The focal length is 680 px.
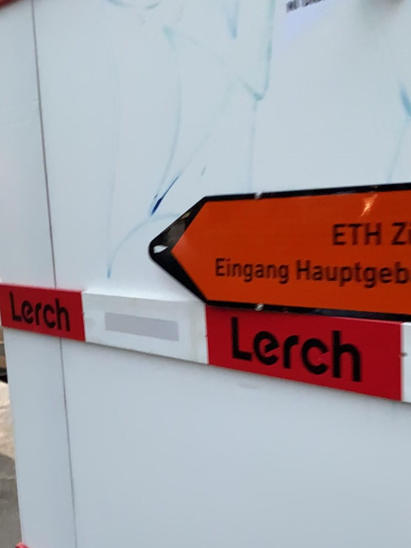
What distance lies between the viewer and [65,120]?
190 cm

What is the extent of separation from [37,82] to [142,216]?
0.58 m

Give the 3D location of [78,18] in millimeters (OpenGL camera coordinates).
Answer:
(-334, 670, -1824)

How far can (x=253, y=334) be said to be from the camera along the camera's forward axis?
4.81 feet

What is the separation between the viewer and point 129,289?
180 cm

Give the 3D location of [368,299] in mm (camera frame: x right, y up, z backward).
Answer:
(304, -47, -1259)

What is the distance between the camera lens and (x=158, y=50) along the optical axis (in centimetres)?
164

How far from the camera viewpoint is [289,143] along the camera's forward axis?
1.37m

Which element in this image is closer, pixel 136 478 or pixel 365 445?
pixel 365 445

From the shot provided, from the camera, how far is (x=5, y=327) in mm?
2297

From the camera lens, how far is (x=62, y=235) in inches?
78.3

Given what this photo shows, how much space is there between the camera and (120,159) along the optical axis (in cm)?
177

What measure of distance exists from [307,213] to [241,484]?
680 millimetres

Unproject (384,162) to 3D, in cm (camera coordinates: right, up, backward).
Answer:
(32, 20, -122)

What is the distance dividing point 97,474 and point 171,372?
0.53m

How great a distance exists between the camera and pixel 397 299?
3.99ft

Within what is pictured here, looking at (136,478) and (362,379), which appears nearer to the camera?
(362,379)

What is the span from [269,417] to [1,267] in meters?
1.16

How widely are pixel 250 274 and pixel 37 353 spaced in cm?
102

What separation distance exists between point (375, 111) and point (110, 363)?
103cm
